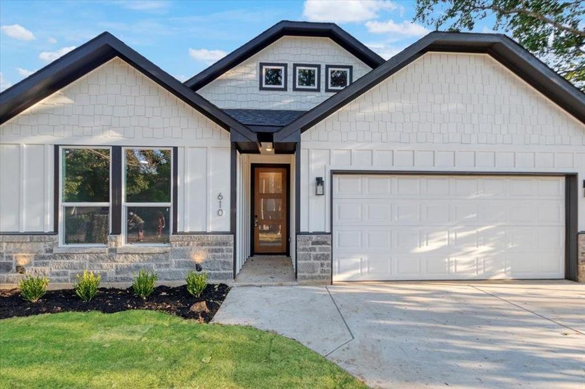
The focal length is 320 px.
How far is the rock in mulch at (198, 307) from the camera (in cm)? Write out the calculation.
Opposite edges: (189, 309), (208, 308)
Actual size ≈ 30.2 cm
Size in the image = √((208 - 189)² + (309 - 308)²) = 19 px
Depth = focal length · actual size / size in the image = 320 · 30.2 / 19 = 508.6 cm
